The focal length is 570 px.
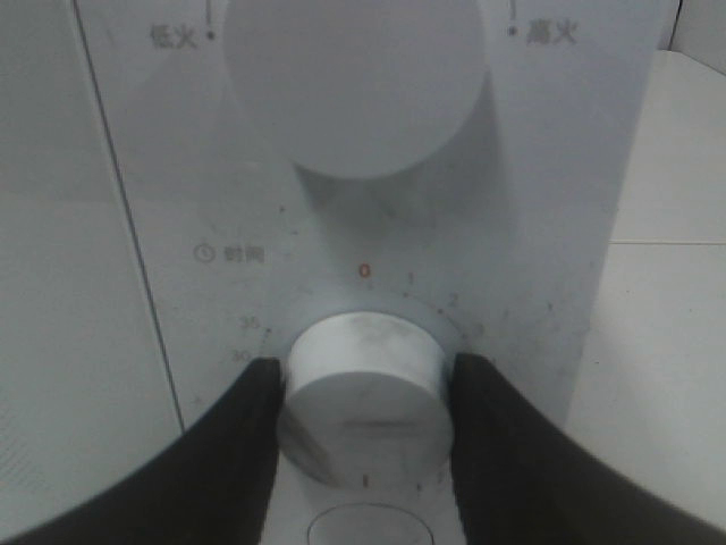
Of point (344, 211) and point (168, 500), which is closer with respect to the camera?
point (168, 500)

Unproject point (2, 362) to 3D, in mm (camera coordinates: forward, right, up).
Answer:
(134, -84, -26)

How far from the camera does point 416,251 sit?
11.0 centimetres

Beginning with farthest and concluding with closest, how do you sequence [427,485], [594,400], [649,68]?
[594,400], [427,485], [649,68]

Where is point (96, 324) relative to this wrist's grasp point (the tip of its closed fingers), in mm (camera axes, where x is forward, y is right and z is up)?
(5, -59, 15)

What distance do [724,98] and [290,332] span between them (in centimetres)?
75.3

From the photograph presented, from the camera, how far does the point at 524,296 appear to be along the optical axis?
0.376 ft

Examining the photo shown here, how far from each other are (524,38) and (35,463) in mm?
157

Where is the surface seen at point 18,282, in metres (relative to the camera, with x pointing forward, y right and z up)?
(0.121, -0.073, -0.007)

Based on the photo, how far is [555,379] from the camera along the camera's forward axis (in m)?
0.126

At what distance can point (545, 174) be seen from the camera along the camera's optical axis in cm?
10.1

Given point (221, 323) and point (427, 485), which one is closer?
point (221, 323)

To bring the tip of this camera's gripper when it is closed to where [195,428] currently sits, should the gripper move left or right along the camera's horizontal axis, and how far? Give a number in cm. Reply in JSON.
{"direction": "left", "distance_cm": 2.6}

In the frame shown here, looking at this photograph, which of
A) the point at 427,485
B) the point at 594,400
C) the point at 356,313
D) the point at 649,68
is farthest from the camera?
the point at 594,400

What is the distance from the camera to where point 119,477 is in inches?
5.99

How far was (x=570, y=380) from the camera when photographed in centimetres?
12.6

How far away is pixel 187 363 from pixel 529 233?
3.16 inches

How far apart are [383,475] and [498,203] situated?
0.061 meters

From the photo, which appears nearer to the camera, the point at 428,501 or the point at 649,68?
the point at 649,68

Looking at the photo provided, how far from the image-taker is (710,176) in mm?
489

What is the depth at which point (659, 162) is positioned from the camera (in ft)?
1.688

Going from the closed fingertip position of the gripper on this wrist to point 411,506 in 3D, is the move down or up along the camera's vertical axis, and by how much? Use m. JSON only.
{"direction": "down", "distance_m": 0.036}

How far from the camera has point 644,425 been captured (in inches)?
10.07

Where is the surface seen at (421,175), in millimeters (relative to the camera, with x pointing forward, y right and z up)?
(102, 11, 14)

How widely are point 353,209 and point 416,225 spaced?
0.49 inches

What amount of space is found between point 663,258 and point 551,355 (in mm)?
303

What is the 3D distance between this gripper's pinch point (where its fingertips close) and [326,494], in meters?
0.045
